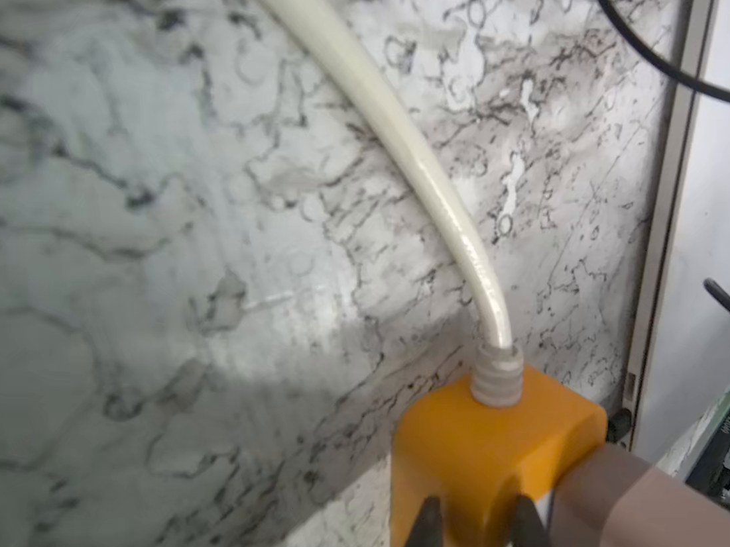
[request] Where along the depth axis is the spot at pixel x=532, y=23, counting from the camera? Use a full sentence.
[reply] Seen from the camera, the spot at pixel x=532, y=23 lies at a depth of 9.2 centimetres.
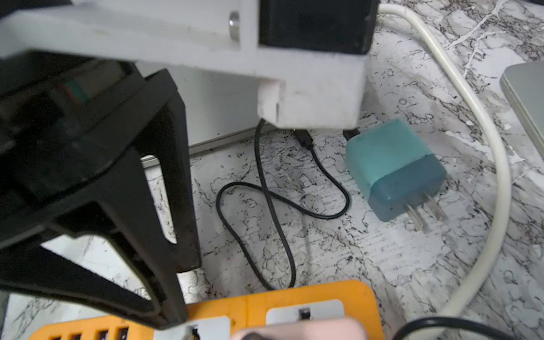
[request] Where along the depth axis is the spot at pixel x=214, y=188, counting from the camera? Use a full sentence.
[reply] Seen from the camera, the spot at pixel x=214, y=188 lies at a depth of 21.6 centimetres.
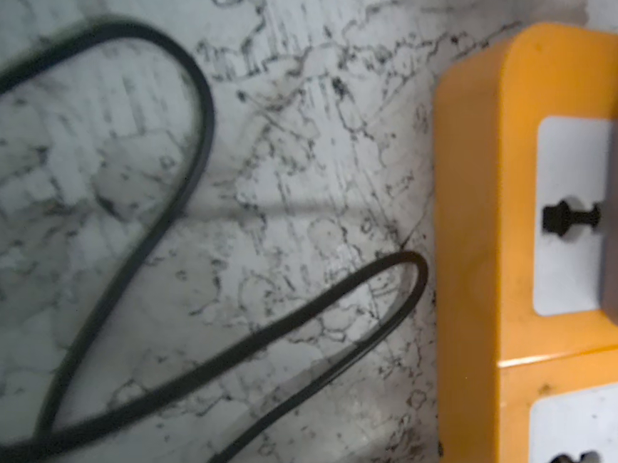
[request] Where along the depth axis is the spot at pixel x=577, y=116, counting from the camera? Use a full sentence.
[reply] Seen from the camera, the spot at pixel x=577, y=116 lies at a depth of 7.5 centimetres.
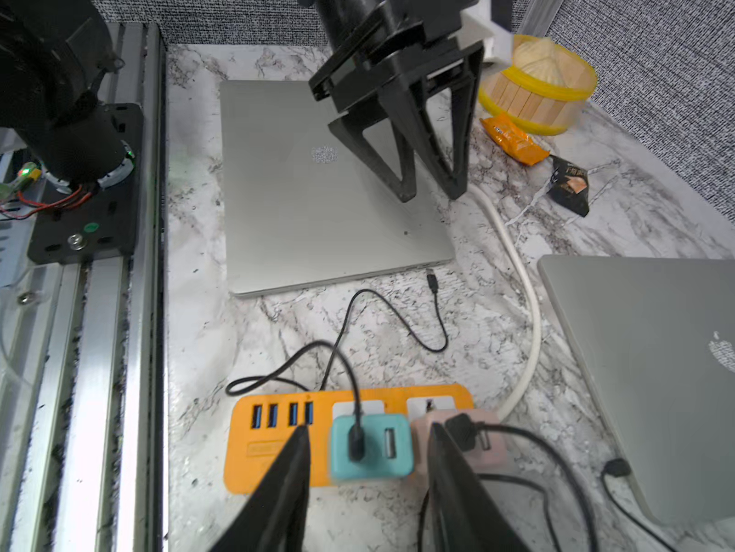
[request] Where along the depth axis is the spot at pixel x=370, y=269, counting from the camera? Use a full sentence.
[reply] Seen from the camera, the spot at pixel x=370, y=269 lies at a depth of 28.8 centimetres.
